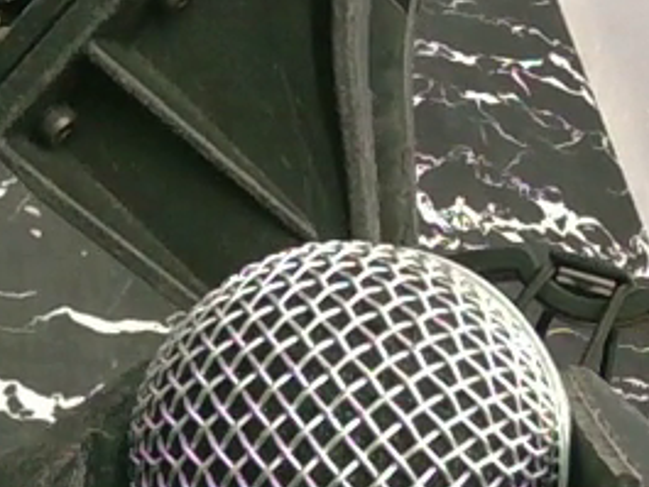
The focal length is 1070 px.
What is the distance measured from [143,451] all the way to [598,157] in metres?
0.70

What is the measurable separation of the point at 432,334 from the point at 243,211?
82 millimetres

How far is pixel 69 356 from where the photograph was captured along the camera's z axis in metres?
0.46

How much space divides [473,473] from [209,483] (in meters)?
0.03

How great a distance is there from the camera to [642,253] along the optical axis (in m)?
0.74

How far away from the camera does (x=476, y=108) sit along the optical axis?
0.72 metres

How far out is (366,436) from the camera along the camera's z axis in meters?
0.10

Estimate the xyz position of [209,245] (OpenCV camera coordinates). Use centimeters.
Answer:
(-1.9, 0.0, 18.6)

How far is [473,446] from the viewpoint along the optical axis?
4.06 inches

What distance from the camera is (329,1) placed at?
0.17 meters

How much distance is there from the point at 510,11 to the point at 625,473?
0.75 meters

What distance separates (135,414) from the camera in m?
0.12

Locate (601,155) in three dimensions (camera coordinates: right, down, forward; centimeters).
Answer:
(20.7, -6.6, 77.7)

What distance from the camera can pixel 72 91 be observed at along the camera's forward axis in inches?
7.03

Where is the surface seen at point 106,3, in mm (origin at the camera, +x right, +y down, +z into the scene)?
(-33, -37, 169)

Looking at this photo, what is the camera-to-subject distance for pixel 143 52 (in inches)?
7.05
